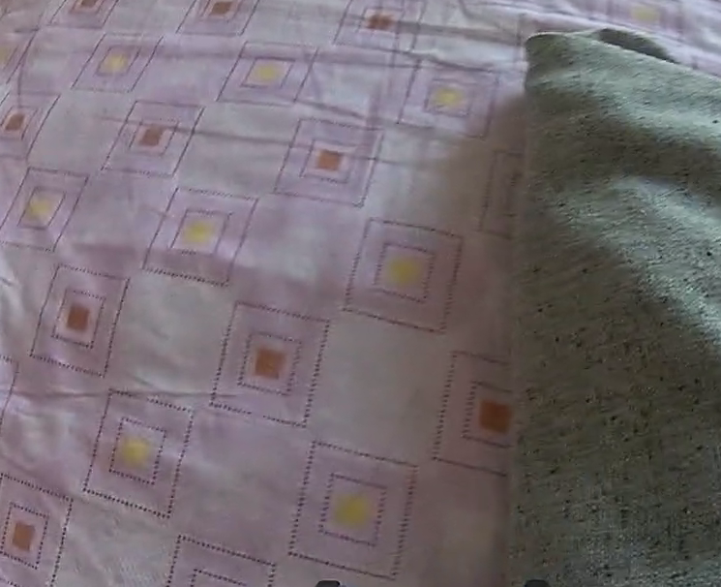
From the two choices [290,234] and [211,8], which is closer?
[290,234]

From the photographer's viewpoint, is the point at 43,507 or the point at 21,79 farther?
the point at 21,79

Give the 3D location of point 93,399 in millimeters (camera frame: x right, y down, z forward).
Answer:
(-97, 35, 247)

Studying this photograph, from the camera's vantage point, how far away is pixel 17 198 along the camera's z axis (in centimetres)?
29.4

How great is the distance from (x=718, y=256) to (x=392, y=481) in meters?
0.127

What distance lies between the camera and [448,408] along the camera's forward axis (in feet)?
0.765

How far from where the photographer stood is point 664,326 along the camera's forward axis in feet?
0.650

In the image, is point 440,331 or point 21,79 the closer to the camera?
point 440,331

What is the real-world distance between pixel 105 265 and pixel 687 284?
20.9 centimetres

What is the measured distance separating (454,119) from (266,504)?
166 mm

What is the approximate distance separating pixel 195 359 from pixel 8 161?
0.483 feet

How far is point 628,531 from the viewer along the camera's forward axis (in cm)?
17.8

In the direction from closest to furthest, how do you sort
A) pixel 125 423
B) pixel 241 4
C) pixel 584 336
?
pixel 584 336, pixel 125 423, pixel 241 4

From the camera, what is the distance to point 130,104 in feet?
1.019

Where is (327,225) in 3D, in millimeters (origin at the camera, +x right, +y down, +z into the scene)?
(-12, -26, 270)

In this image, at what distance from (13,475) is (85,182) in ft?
0.406

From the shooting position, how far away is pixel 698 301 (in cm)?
19.9

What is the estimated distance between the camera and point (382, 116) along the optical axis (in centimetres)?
29.2

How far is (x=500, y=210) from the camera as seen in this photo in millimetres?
266

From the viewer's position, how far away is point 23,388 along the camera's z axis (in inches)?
9.93

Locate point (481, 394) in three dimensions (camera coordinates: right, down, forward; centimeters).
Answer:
(4.0, 3.3, 23.4)

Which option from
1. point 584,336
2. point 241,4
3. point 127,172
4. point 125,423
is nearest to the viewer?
point 584,336

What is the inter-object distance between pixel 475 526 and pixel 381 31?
21.9 centimetres
